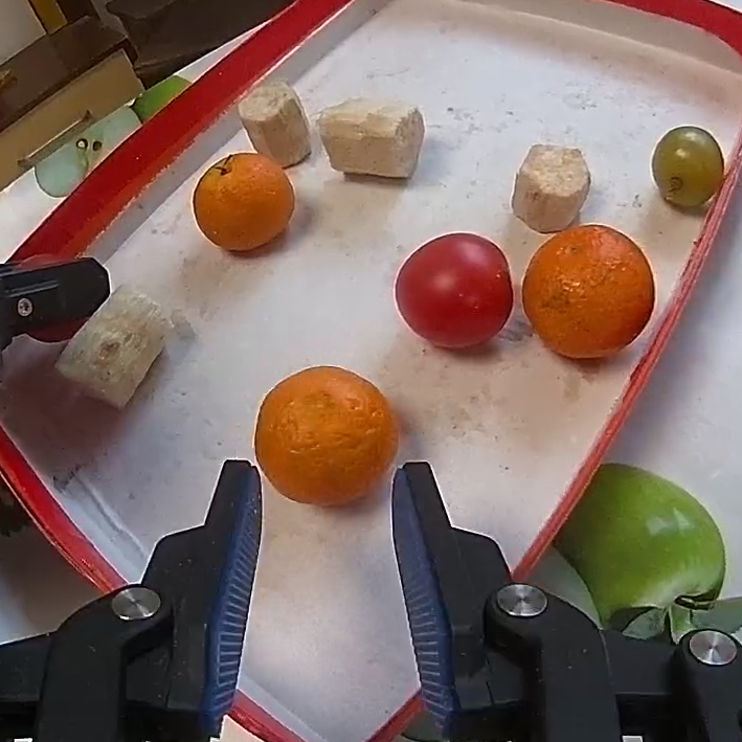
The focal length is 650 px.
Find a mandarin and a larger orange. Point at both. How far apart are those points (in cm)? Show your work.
Mandarin: at (325, 434), depth ≈ 14.8 cm
Larger orange: at (587, 291), depth ≈ 15.2 cm
Gap in the image plane ≈ 7.4 cm
Depth gap = 15.2 - 14.8 = 0.4 cm
Distance = √(gap in the image plane² + depth gap²) = √(7.4² + 0.4²) = 7.4 cm
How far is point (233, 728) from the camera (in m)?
0.14
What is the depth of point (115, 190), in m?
0.25
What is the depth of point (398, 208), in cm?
22.5
